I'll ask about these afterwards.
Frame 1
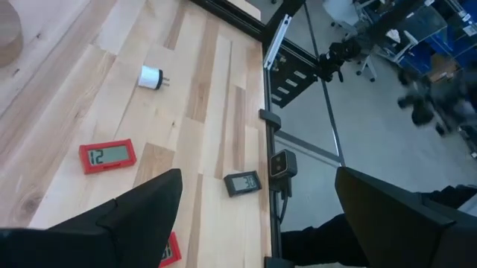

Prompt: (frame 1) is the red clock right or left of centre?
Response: Left

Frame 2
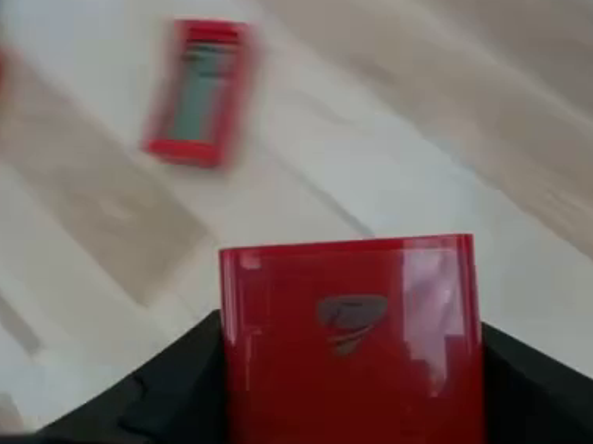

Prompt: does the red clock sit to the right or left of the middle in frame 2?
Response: Left

